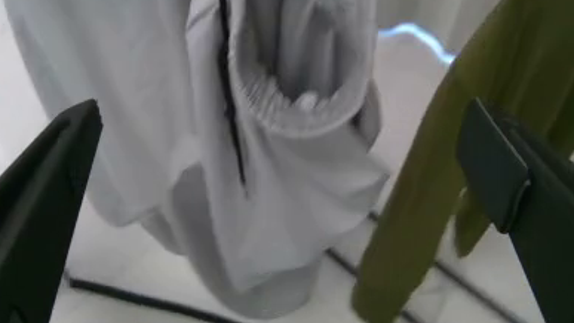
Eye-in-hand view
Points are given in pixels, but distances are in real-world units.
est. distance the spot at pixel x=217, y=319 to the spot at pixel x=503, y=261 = 26.1 inches
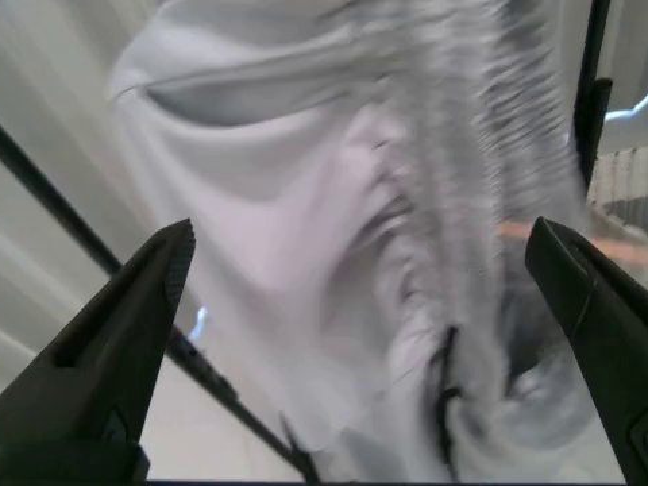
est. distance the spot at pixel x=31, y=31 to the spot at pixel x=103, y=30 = 5.0 inches
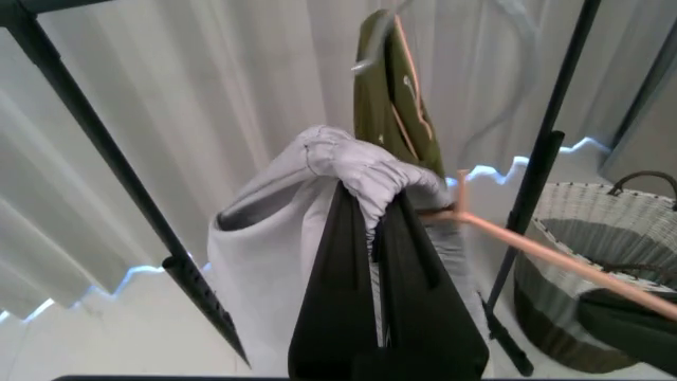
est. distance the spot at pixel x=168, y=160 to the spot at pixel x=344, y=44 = 27.8 inches
